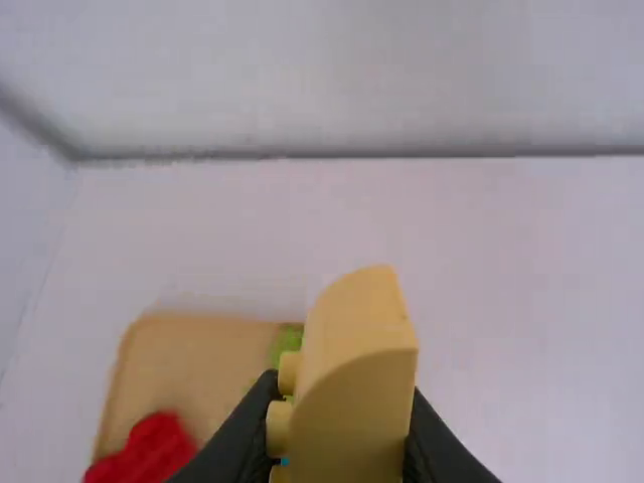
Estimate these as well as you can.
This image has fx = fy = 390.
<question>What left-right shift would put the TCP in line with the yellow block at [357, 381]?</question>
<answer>Right 0.004 m.</answer>
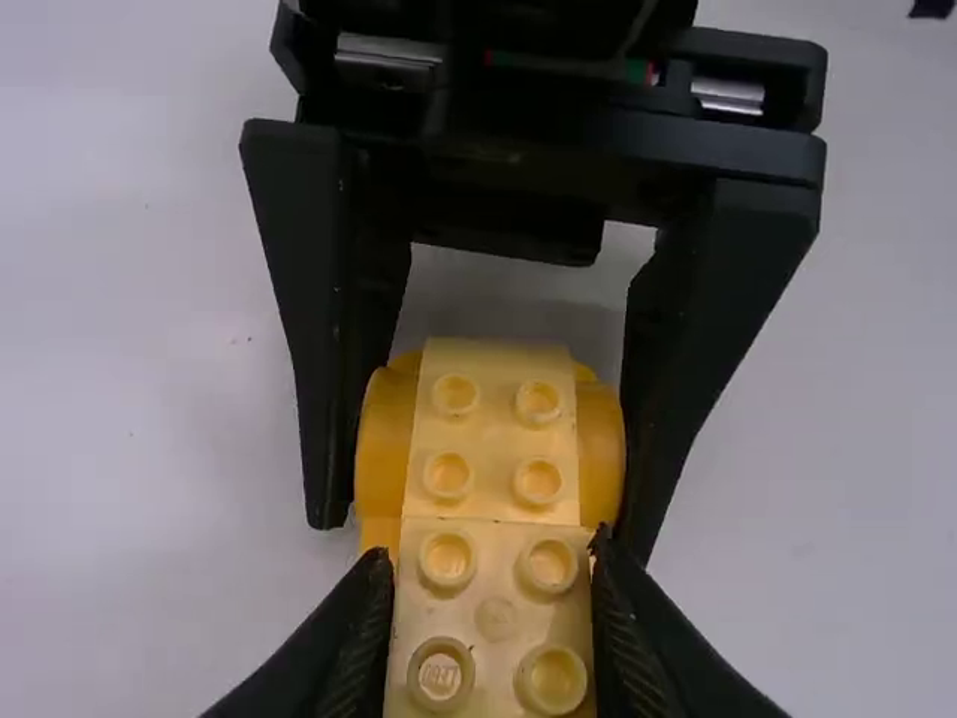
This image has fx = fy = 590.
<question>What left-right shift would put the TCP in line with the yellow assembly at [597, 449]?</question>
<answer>Right 0.020 m.</answer>
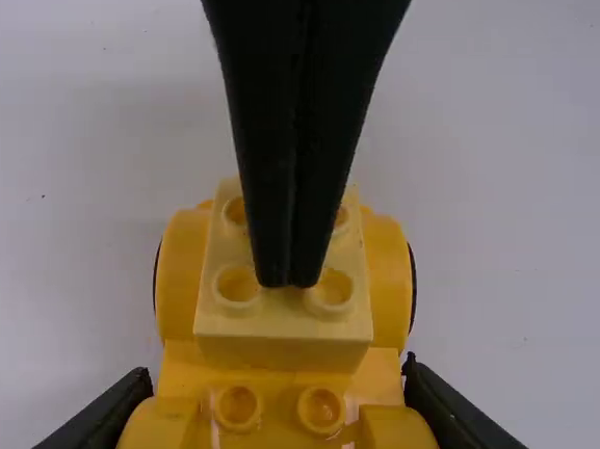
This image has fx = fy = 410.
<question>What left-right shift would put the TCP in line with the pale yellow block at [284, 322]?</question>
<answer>Right 0.001 m.</answer>
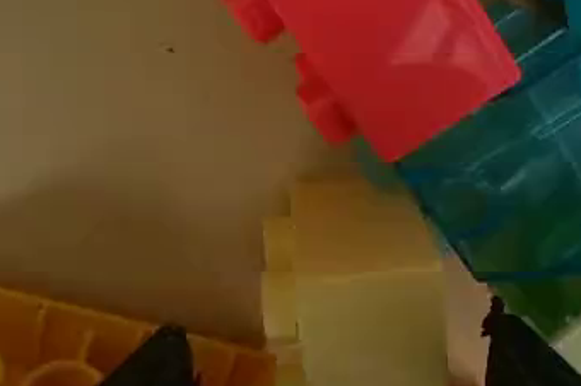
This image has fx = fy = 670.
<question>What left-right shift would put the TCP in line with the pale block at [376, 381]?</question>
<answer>Right 0.005 m.</answer>
